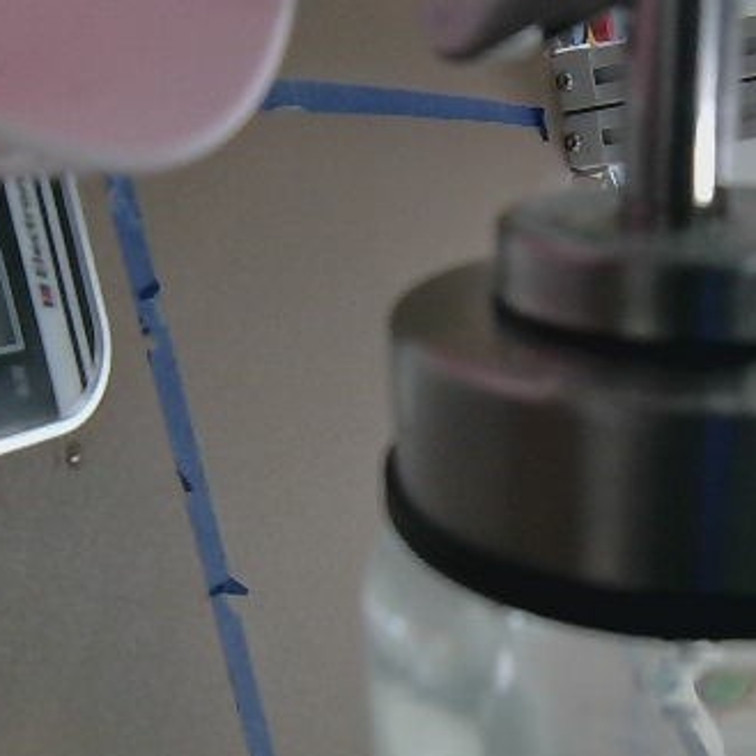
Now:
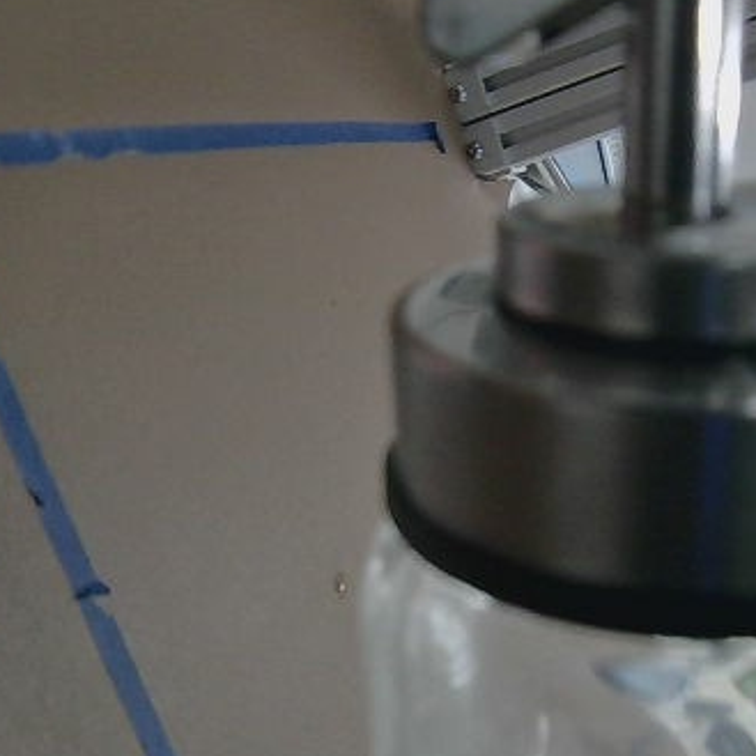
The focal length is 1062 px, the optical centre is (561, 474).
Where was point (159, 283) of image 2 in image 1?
[306, 254]
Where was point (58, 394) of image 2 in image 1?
[212, 366]
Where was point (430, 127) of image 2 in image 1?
[538, 113]
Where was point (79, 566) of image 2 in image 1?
[215, 560]
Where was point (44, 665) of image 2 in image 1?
[176, 664]
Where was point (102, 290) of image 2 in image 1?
[257, 256]
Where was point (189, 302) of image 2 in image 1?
[329, 276]
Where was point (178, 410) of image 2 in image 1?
[310, 392]
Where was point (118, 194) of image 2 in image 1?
[279, 152]
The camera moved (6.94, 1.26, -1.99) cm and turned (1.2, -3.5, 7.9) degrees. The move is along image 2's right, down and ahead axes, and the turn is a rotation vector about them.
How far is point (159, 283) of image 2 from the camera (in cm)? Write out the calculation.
Same point in image 1: (306, 254)
Lens distortion: small
With the camera's turn undone = (306, 254) rotated by (-1.2, 3.5, -7.9) degrees = (349, 312)
Shift in x = 349 − 159 = 190 px
Pixels from centre = 349 − 561 = -212 px
Depth = (focal length × move right − pixels from centre × move ahead) ÷ shift = (1062 × 6.94 − (-212) × (-1.99)) ÷ 190 = (7370.28 − 421.88) ÷ 190 = 6948.4 ÷ 190 = 36.6 cm
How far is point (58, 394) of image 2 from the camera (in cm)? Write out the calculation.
Same point in image 1: (212, 366)
Lens distortion: small
With the camera's turn undone = (212, 366) rotated by (-1.2, 3.5, -7.9) degrees = (273, 434)
Shift in x = 273 − 58 = 215 px
Pixels from centre = 273 − 561 = -288 px
Depth = (focal length × move right − pixels from centre × move ahead) ÷ shift = (1062 × 6.94 − (-288) × (-1.99)) ÷ 215 = (7370.28 − 573.12) ÷ 215 = 6797.16 ÷ 215 = 31.6 cm
